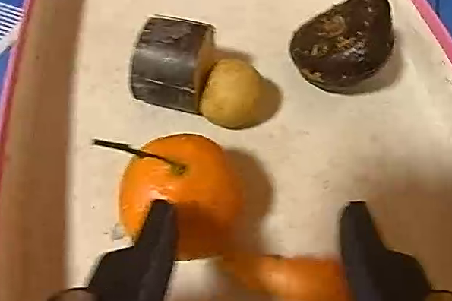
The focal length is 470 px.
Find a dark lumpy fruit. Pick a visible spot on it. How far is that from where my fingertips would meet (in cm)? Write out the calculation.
Where the fingertips would meet: pixel (256, 211), depth ≈ 13.1 cm
Dark lumpy fruit: pixel (346, 44), depth ≈ 19.3 cm
Ahead = object depth - fingertip depth = 19.3 - 13.1 = 6.2 cm
Right of the fingertips ≈ 3.7 cm
Down from the fingertips ≈ -5.4 cm
Distance = √(ahead² + right² + down²) = √(6.2² + 3.7² + (-5.4)²) = 9.0 cm
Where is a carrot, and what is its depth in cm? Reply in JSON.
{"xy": [312, 281], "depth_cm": 14.2}
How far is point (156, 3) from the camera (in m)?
0.242
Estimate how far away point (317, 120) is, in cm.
20.0
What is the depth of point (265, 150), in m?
0.186
